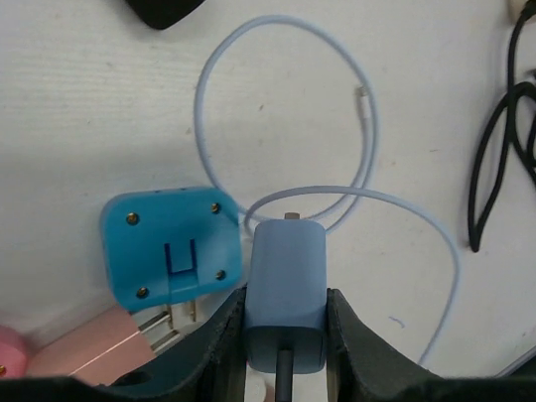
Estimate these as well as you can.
If the blue charger plug and the pink adapter at (87, 350) swapped places, would the blue charger plug end up farther left in the picture?
(A) yes
(B) no
A

If a gradient fades the image to black at its top edge, which of the pink adapter at (87, 350) or the blue charger plug would be dimmed more?
(A) the blue charger plug
(B) the pink adapter
A

Scanning the image like a line of English text, which would you come to first, the blue charger plug or the teal adapter at (172, 251)?
(A) the teal adapter
(B) the blue charger plug
A

Which way, right or left in the camera view, would the pink adapter at (87, 350) need to slide to close the horizontal gap with the teal adapter at (172, 251)?
(A) left
(B) right
B

Using top-left origin pixel coordinates, which of the teal adapter at (172, 251) or the pink adapter at (87, 350) has the maximum vertical coordinate?
(A) the teal adapter
(B) the pink adapter
B

